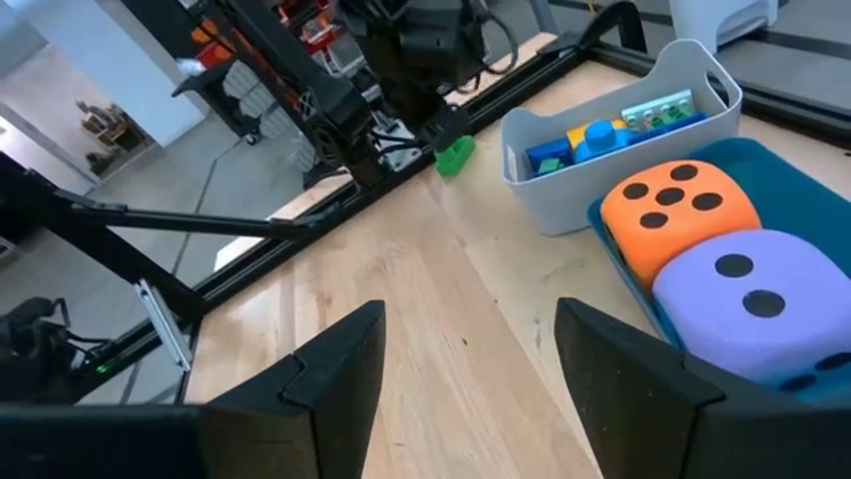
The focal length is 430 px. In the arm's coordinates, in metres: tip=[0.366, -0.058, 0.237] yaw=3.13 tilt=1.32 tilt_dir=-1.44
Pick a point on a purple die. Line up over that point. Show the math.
Purple die: at (745, 300)
Where the gripper would land: below the image
Error right in the image: about 0.095 m
Error up in the image: about 0.081 m
Image right, in the arm's axes = (cos(yaw), sin(yaw)) = (cos(3.13), sin(3.13)) = (-1.000, 0.012)
Image up, in the arm's axes = (-sin(yaw), cos(yaw)) = (-0.012, -1.000)
Move = error right * image right + error up * image up = 0.095 * (-1.000, 0.012) + 0.081 * (-0.012, -1.000) = (-0.096, -0.080) m
Goal = tip + move = (0.366, -0.058) + (-0.096, -0.080) = (0.270, -0.138) m
Distance to move = sqrt((-0.096)^2 + (-0.080)^2) = 0.125 m
Lined up already (within 0.02 m)? 0.125 >= 0.02, so no
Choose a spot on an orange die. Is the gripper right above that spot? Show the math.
Orange die: at (672, 200)
Where the gripper would land: below the image
Error right in the image: about 0.098 m
Error up in the image: about 0.167 m
Image right, in the arm's axes = (cos(yaw), sin(yaw)) = (cos(3.13), sin(3.13)) = (-1.000, 0.012)
Image up, in the arm's axes = (-sin(yaw), cos(yaw)) = (-0.012, -1.000)
Move = error right * image right + error up * image up = 0.098 * (-1.000, 0.012) + 0.167 * (-0.012, -1.000) = (-0.100, -0.166) m
Goal = tip + move = (0.366, -0.058) + (-0.100, -0.166) = (0.266, -0.224) m
Distance to move = sqrt((-0.100)^2 + (-0.166)^2) = 0.194 m
Lined up (within 0.02 m)? 0.194 >= 0.02, so no
